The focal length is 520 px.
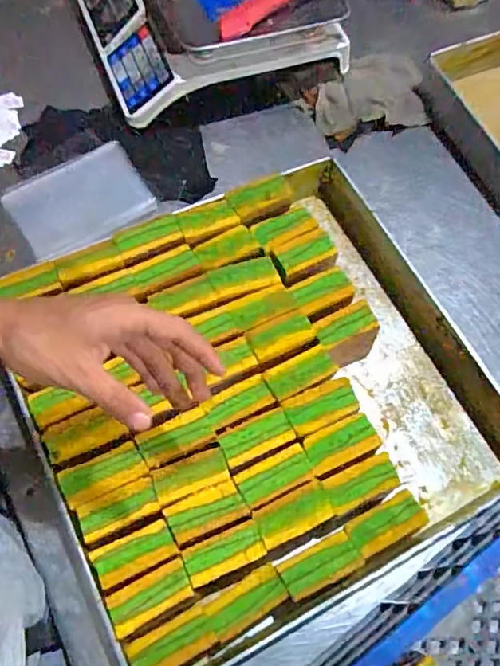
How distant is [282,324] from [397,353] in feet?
0.54

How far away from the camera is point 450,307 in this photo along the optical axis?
0.66 m

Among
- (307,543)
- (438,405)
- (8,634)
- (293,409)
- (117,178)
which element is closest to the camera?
(8,634)

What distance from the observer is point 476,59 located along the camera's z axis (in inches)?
31.55

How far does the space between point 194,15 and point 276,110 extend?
0.526ft

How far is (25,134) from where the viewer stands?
0.75 meters

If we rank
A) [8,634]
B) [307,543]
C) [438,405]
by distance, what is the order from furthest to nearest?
[438,405] → [307,543] → [8,634]

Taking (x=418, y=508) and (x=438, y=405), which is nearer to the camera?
(x=418, y=508)

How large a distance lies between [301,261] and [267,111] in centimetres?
30.6

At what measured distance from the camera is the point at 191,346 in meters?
0.36

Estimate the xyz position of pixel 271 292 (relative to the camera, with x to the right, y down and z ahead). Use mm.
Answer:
(25, -44, 578)

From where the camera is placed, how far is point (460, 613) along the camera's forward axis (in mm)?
498

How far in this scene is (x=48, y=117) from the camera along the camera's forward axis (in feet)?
2.50

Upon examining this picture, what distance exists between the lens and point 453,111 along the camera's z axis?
0.76 meters

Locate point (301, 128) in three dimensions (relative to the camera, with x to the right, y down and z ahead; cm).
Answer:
(7.8, -29.9, 77.4)

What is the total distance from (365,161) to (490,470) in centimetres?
45.9

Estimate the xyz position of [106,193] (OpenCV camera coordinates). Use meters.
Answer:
(-0.192, -0.186, 0.716)

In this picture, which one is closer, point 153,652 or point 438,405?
point 153,652

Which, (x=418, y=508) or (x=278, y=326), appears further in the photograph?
(x=278, y=326)

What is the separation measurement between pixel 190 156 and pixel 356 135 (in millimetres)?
244

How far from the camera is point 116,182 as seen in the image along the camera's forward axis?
2.353 feet

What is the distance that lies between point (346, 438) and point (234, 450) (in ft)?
0.37

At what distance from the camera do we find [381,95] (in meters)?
0.77
